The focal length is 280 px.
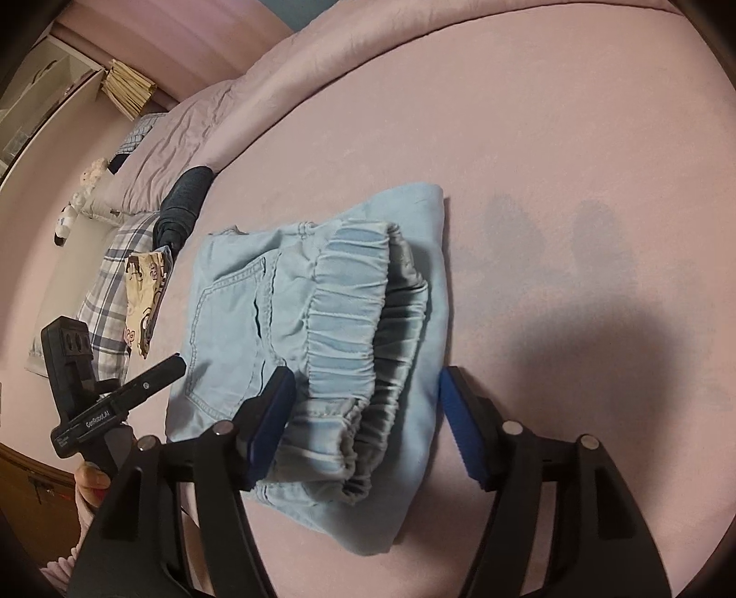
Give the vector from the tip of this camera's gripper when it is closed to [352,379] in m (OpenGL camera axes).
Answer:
(-0.007, 0.006, 0.026)

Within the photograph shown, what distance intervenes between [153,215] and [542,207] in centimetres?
103.1

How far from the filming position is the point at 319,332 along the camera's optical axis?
0.110 m

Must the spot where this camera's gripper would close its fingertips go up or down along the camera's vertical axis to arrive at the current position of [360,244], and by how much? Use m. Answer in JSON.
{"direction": "up", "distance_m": 0.058}

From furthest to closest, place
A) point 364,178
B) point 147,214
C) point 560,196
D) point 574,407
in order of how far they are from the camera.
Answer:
point 147,214
point 364,178
point 560,196
point 574,407

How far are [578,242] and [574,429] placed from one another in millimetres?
77

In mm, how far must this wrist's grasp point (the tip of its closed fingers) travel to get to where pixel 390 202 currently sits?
92

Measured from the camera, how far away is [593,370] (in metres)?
0.078

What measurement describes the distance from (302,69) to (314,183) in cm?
33.3

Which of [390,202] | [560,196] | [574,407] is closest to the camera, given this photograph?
[574,407]

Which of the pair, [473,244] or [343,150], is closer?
[473,244]

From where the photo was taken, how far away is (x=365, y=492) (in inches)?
3.58

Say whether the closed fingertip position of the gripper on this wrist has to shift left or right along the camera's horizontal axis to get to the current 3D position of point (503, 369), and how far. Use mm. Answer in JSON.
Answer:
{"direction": "right", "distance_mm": 52}

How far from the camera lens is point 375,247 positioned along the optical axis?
0.112m

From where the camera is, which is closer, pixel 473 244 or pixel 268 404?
pixel 268 404

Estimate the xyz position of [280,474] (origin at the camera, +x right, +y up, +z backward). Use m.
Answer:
(-0.033, -0.067, -0.089)

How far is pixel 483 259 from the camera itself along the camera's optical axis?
12.3 cm

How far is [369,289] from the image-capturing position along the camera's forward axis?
0.359ft

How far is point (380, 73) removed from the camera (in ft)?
0.971

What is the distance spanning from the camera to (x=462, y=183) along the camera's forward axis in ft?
0.481

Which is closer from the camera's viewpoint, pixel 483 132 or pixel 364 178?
pixel 483 132

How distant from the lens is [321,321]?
111mm

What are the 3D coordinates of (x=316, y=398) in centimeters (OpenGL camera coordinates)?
(-2.0, -3.9, -10.4)

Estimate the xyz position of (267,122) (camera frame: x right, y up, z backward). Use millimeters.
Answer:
(-209, 362, -477)

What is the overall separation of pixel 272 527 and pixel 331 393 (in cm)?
12.3

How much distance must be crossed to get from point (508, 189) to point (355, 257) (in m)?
0.089

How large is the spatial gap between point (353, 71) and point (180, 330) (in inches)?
19.52
